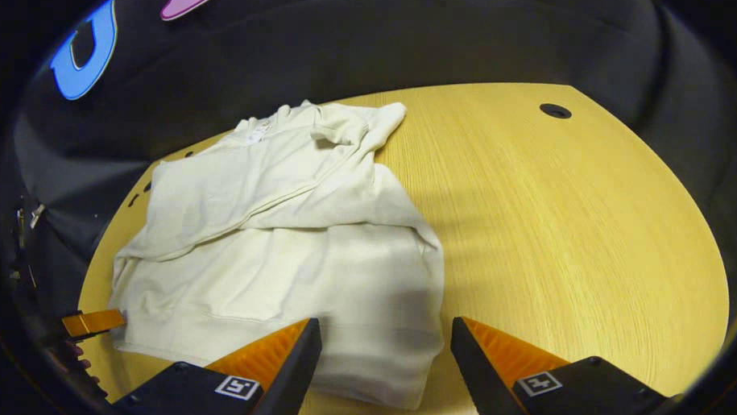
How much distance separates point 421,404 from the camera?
0.12 metres

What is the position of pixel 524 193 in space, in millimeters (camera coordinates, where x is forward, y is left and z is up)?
(232, -161, 17)

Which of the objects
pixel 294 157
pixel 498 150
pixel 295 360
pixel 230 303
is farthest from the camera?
pixel 294 157

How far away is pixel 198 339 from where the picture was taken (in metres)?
0.17

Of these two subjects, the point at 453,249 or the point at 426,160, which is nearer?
the point at 453,249

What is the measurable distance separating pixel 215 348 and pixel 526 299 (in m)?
0.26

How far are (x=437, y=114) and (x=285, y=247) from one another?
310 mm

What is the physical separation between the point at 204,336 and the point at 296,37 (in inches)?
18.56

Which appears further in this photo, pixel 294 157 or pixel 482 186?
pixel 294 157

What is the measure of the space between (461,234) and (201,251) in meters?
0.29

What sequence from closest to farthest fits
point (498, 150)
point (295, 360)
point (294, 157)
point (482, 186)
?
point (295, 360), point (482, 186), point (498, 150), point (294, 157)

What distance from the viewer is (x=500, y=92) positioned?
39.5cm

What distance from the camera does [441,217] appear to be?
0.24 meters

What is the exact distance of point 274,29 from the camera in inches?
11.75

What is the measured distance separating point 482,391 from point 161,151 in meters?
0.80

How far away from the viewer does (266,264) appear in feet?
0.76

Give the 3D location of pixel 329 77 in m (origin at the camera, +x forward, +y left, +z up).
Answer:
(0.419, 0.073, 0.272)

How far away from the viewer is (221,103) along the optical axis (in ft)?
1.42

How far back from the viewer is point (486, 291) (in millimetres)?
177

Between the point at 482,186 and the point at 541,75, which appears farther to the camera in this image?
the point at 541,75

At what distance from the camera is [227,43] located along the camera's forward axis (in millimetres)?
301

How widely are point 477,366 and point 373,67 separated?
48.5 centimetres

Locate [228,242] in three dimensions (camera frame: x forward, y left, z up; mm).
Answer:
(262, 161, -45)
